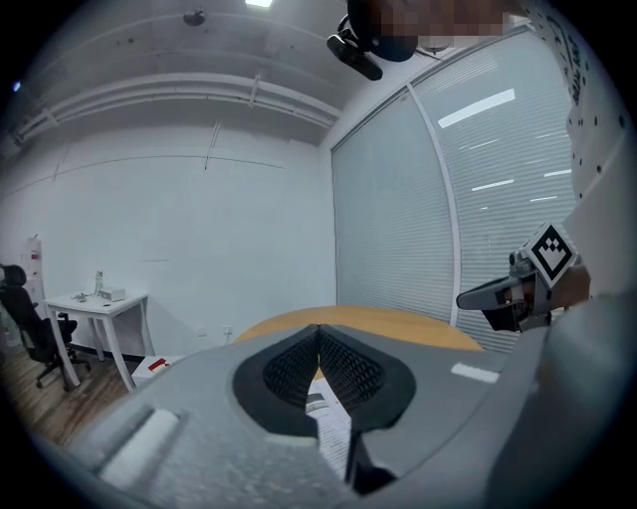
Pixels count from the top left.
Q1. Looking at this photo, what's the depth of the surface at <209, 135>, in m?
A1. 1.23

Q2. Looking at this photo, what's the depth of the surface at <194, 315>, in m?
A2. 1.14

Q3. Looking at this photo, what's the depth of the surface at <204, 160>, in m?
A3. 1.22

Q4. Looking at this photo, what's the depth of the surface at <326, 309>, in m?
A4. 0.99

